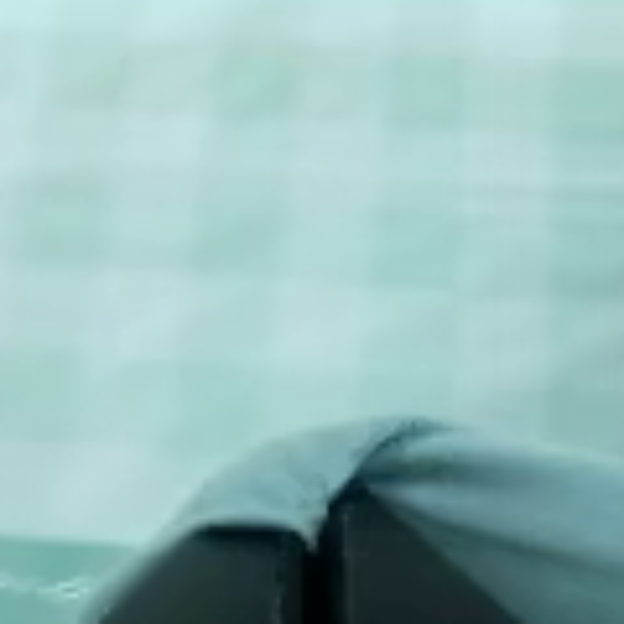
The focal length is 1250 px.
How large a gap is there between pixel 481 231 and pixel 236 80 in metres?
0.134

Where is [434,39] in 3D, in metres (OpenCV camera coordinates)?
(0.057, -0.128, 0.585)

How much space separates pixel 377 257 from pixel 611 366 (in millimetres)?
110

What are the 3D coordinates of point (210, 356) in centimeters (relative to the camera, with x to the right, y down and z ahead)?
(-4.3, 1.9, 53.0)

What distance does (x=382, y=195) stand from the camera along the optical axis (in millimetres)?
557

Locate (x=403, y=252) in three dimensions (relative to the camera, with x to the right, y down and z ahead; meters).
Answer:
(0.040, -0.026, 0.546)

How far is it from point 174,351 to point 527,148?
18.4cm

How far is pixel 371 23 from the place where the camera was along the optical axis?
0.589 metres

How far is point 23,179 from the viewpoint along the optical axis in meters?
0.561

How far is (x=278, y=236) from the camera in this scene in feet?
1.810

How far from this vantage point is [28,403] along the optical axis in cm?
52.3

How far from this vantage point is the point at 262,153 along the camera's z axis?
1.856 feet

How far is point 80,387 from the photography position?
0.525m

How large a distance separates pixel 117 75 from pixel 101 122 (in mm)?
25

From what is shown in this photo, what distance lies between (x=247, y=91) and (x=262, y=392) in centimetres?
14.7

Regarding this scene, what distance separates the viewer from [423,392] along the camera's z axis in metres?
0.520

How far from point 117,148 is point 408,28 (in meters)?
0.147

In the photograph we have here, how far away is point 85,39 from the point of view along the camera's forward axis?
58.6 cm
